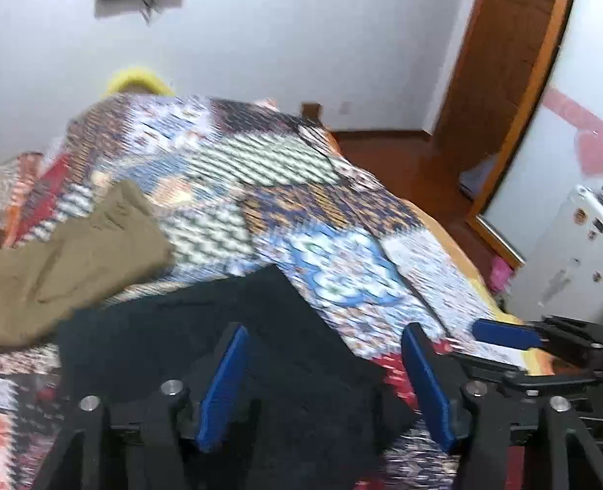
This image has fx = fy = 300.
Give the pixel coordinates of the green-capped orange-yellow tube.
I can't answer that: there isn't a green-capped orange-yellow tube in the photo.
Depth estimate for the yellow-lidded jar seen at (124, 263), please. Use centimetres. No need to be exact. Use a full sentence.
I don't see a yellow-lidded jar.
